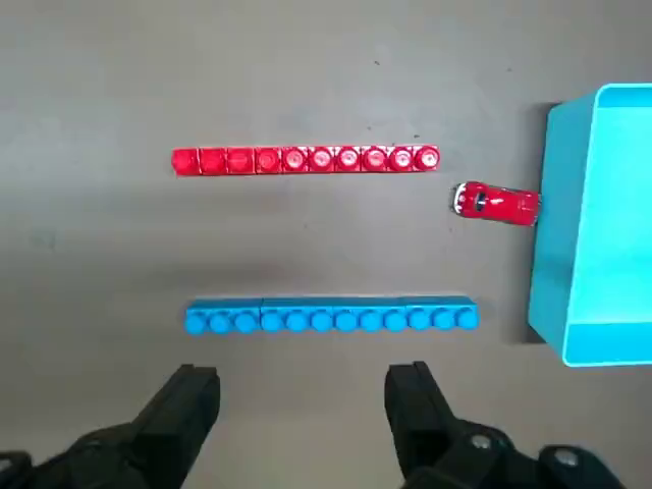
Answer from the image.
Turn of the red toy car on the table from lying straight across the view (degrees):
8
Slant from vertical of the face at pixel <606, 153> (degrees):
89
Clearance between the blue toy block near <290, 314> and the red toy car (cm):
10.5
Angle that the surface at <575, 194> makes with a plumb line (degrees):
9
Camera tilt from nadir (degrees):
11
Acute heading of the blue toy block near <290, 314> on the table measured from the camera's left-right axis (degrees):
0
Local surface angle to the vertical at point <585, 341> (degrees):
5
